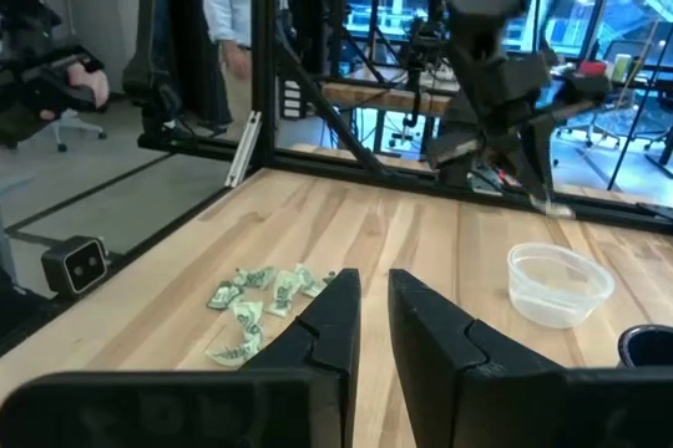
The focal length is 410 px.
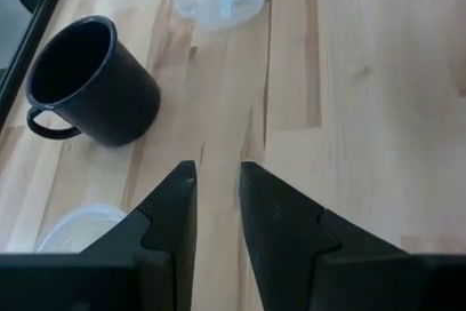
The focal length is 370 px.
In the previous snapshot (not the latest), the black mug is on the right.
